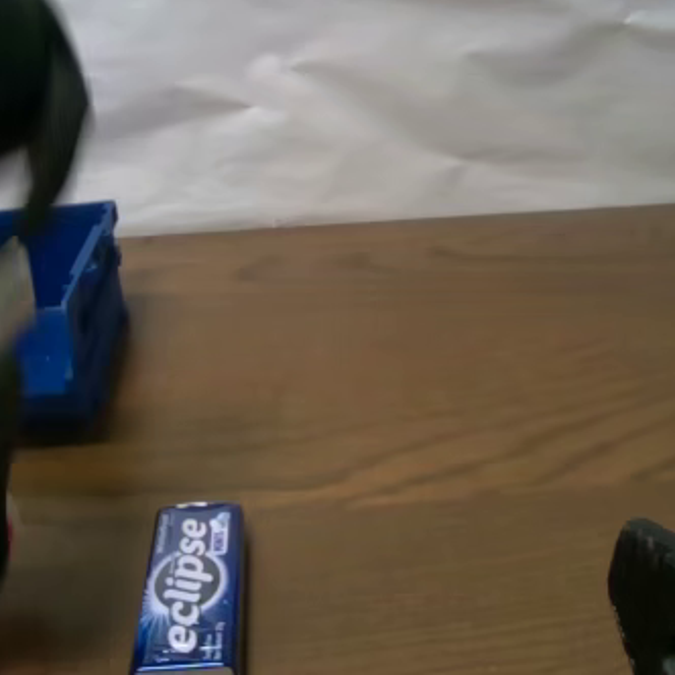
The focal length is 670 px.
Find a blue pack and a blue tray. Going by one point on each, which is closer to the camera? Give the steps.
Blue pack: pixel (194, 590), depth ≈ 25.8 cm
Blue tray: pixel (68, 342), depth ≈ 35.3 cm
Depths: 25.8 < 35.3
Closer: blue pack
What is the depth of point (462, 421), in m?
0.376
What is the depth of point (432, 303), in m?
0.492
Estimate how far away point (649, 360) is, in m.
0.419
